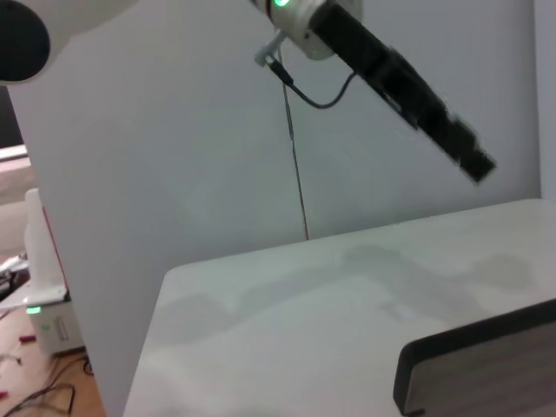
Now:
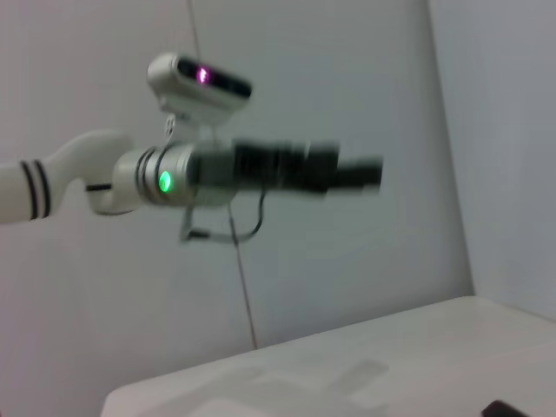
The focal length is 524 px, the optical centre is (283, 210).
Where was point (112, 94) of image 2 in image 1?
out of view
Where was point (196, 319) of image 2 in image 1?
[251, 207]
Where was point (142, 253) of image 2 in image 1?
[198, 139]
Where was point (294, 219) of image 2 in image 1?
[355, 110]
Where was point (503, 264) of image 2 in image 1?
out of view
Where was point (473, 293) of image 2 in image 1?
[539, 196]
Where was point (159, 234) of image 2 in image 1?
[215, 121]
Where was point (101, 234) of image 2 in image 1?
[158, 118]
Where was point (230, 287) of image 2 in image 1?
[285, 177]
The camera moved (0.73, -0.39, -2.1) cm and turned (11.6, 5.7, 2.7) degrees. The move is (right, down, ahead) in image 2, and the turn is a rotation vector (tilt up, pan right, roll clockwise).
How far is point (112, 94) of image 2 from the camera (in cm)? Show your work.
Same point in image 1: out of view, so can't triangulate
Depth by eye ≈ 75.2 cm
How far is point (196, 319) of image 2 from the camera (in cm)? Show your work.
Same point in image 1: (251, 207)
Lens distortion: small
Without the rotation = (251, 207) rotated by (-11.6, -5.7, -2.7) degrees = (199, 318)
Parallax in x = 199 − 196 = 3 px, too small to triangulate
Depth by eye ≈ 80.7 cm
